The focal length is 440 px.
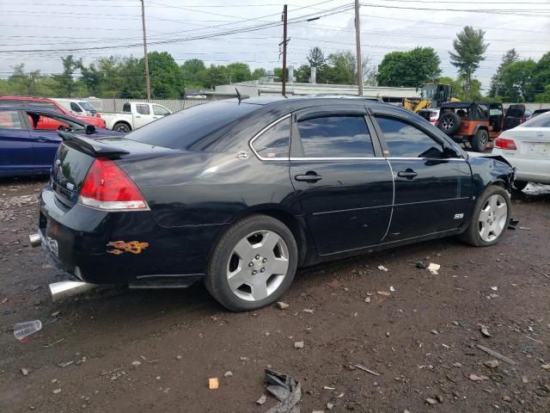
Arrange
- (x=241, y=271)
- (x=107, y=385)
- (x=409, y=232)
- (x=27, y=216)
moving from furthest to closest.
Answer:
(x=27, y=216) > (x=409, y=232) > (x=241, y=271) > (x=107, y=385)

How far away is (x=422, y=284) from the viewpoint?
12.8 ft

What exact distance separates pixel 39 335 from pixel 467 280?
349cm

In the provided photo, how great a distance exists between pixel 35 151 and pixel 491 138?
1727 centimetres

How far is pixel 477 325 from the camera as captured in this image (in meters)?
3.17

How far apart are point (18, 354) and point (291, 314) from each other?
1.80 m

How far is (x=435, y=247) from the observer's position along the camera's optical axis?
4.90 metres

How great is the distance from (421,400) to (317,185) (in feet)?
5.34

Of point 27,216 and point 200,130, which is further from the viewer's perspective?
point 27,216

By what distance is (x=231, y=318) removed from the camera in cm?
316

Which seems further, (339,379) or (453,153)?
(453,153)

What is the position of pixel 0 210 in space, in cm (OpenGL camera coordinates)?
(-393, -6, -633)

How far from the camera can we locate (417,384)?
249 cm

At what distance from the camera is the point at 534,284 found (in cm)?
397

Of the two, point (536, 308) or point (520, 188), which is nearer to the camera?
point (536, 308)

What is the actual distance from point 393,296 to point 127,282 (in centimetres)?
209

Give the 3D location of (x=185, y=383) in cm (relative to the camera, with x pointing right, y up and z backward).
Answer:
(-50, -98, -246)

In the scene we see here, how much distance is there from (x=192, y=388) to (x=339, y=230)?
1695 mm

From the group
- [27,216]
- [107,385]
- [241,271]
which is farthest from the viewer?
[27,216]

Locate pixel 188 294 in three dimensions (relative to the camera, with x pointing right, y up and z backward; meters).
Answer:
(-0.69, -0.71, -3.55)

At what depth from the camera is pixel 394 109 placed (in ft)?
13.4

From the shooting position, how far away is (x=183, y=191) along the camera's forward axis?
2807 millimetres

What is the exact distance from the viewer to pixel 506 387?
98.3 inches
